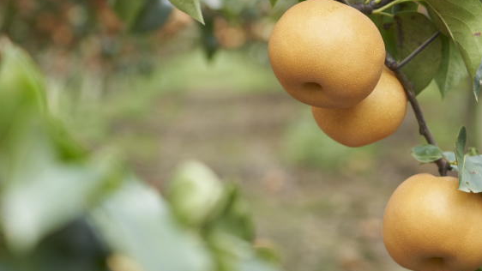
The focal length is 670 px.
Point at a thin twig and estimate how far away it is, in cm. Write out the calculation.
Pixel: (417, 112)
Opposite edges: (389, 55), (446, 173)
Apparent size = √((446 − 389)² + (173 − 55)²) = 131 px
Physical size ≈ 10.8 cm
Distance = focal length × physical size / apparent size = 670 × 10.8 / 131 = 55.2 cm
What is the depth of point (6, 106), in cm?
29.8
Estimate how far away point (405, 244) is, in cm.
50.2
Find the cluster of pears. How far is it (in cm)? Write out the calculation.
Pixel: (337, 70)
Opposite edges: (290, 9), (386, 135)
Apparent size = √((386 − 290)² + (135 − 9)²) = 158 px
Physical size ≈ 11.2 cm
Distance = focal length × physical size / apparent size = 670 × 11.2 / 158 = 47.5 cm
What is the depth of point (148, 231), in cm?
26.8
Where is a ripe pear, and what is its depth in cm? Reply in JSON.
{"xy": [438, 226], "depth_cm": 48.6}
